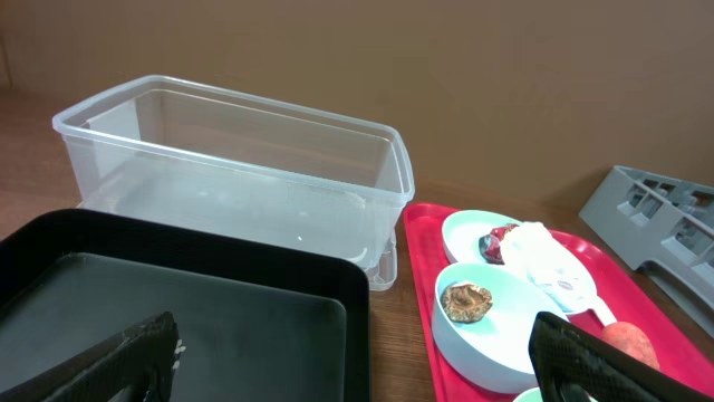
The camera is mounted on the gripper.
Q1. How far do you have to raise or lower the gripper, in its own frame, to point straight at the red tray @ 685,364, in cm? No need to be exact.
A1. Shift 24 centimetres down.

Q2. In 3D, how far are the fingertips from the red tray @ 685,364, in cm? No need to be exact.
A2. Distance is 45 centimetres.

